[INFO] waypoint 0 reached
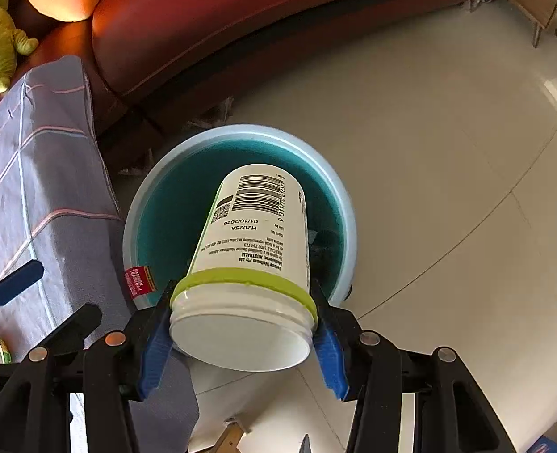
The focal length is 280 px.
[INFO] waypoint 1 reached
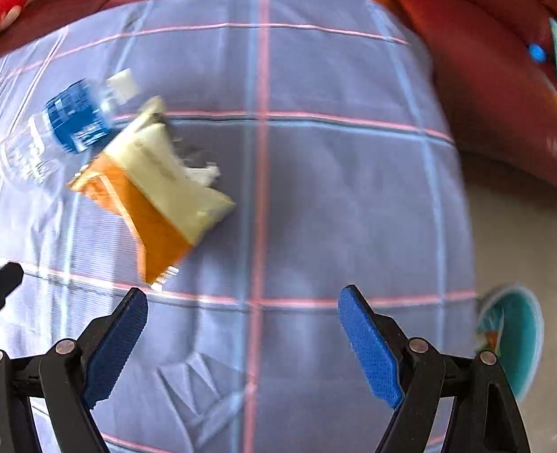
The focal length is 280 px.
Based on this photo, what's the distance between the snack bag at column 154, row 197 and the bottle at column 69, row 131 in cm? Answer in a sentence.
Taking depth into account, the snack bag at column 154, row 197 and the bottle at column 69, row 131 are 11 cm apart.
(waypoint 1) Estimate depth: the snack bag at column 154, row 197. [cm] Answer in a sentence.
As far as I can tell, the snack bag at column 154, row 197 is 17 cm from the camera.
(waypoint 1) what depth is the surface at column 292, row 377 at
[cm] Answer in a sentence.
The z-distance from the camera to the surface at column 292, row 377 is 19 cm.
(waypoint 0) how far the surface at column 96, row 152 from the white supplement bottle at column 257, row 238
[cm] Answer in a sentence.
The actual distance between the surface at column 96, row 152 and the white supplement bottle at column 257, row 238 is close to 36 cm.
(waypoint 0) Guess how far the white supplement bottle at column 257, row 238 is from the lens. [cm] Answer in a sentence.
The camera sees the white supplement bottle at column 257, row 238 at a depth of 10 cm.
